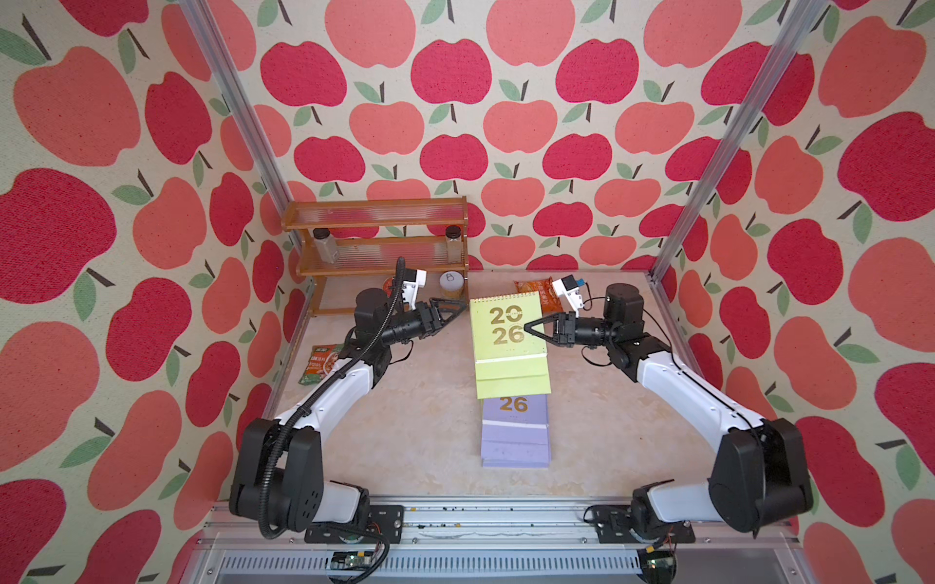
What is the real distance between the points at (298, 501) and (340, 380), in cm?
17.7
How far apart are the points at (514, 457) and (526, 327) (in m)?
0.30
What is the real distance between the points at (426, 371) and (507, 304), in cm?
35.6
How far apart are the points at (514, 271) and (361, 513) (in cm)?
85.9
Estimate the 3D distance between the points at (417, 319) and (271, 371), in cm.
56.2
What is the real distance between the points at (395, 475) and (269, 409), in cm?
42.2
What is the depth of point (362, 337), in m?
0.66
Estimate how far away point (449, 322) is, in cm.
71.2
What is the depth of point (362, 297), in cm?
64.9
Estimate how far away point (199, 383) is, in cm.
72.5
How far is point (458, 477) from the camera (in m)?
0.82
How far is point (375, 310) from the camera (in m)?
0.63
